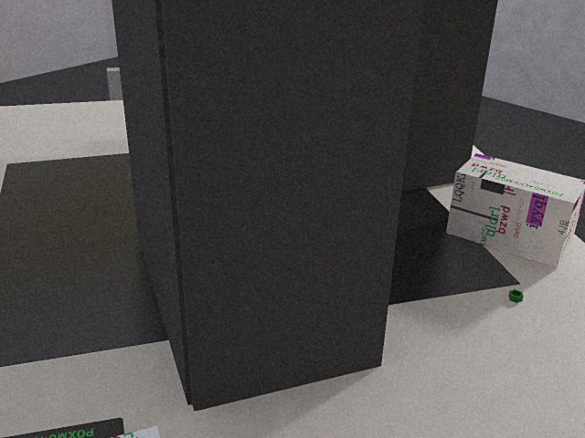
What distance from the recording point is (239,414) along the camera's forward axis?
20.72 inches

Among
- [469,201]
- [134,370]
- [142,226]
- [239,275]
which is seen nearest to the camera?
[239,275]

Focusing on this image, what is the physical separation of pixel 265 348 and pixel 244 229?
0.375 feet

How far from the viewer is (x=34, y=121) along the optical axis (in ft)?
3.50

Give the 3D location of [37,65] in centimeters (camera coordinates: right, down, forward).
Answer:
(-163.5, -98.9, 418.8)

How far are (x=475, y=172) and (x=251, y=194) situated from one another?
376 millimetres

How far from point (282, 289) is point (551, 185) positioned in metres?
0.37

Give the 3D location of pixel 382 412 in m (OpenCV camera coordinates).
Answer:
(0.073, 0.158, 0.531)

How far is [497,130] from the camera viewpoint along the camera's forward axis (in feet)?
11.55

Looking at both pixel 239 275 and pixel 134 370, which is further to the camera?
pixel 134 370

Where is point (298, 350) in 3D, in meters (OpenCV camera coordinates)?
(0.005, 0.108, 0.534)

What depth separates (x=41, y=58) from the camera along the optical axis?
419.1cm

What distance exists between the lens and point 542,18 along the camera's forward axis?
3.61 meters

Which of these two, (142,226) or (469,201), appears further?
(469,201)

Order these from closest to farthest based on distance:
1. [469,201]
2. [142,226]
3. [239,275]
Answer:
[239,275], [142,226], [469,201]

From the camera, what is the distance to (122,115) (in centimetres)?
110.0

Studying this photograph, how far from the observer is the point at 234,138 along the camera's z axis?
1.389ft

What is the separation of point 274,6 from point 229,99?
6.2 centimetres

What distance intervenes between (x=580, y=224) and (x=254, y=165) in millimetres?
2513

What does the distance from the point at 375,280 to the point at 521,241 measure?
0.28m

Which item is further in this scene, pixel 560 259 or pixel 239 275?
pixel 560 259

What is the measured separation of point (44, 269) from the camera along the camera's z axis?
0.70 meters

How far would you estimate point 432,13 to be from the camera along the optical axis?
0.76 m
